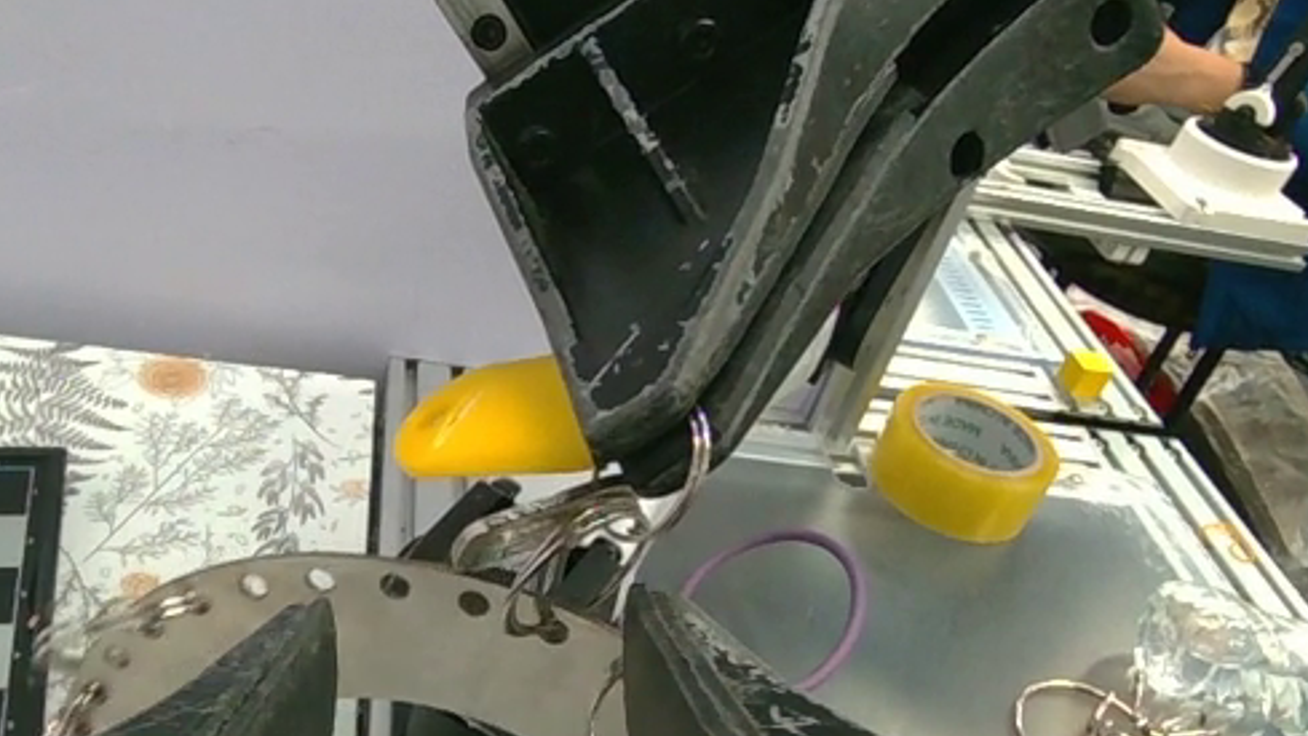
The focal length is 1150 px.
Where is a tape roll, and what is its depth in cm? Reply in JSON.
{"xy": [964, 461], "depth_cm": 70.2}
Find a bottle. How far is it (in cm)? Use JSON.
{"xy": [1231, 662], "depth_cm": 61.3}
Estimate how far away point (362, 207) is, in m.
0.687
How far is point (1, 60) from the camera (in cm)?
62.1
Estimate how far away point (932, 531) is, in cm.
71.5
